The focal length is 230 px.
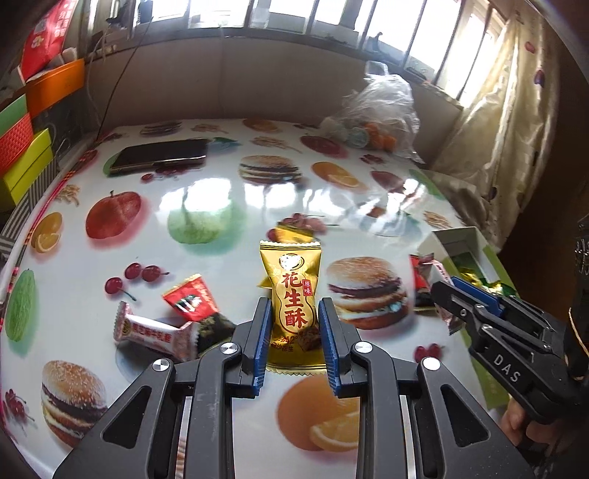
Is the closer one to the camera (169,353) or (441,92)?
(169,353)

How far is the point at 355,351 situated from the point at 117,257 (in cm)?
22.8

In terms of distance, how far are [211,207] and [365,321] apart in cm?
20.4

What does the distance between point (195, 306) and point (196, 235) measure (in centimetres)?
8.5

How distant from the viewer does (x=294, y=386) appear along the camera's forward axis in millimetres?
148

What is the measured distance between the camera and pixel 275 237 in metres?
0.237

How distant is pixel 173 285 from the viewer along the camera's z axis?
0.584ft

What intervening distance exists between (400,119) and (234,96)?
368mm

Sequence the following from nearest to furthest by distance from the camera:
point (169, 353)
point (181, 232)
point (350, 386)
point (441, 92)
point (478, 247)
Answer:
point (350, 386) < point (169, 353) < point (181, 232) < point (478, 247) < point (441, 92)

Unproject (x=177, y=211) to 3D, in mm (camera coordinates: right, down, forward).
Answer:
(-132, -41, 232)

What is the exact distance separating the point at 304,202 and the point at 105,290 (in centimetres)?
24.8

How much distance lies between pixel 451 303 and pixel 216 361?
0.154m

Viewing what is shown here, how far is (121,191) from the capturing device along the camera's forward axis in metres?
0.234

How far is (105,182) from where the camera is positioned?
9.43 inches

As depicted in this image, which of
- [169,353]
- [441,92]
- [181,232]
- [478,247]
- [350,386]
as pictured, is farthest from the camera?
[441,92]

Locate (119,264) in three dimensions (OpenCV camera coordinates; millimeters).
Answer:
(-171, 17, 175)

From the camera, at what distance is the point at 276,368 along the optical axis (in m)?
0.105

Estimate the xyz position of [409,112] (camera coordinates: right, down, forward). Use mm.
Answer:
(243, -280, 363)

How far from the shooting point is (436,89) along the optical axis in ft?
1.538

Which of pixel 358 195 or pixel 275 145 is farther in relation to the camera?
pixel 275 145

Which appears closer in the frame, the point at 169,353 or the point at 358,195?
the point at 169,353

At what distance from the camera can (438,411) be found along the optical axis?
0.042m

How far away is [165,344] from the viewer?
129 mm
